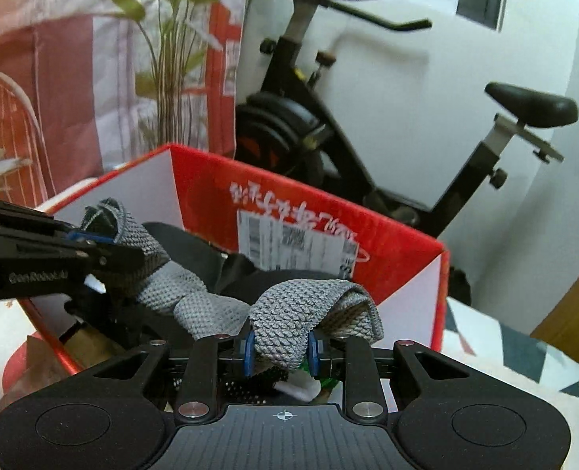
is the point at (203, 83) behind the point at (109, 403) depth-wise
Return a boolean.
true
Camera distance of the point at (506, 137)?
approx. 53.0 cm
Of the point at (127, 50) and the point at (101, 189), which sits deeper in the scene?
the point at (127, 50)
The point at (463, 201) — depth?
approx. 65.9 cm
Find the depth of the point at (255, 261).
approx. 32.8 cm
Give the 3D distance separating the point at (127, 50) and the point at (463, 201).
approx. 81.9 cm
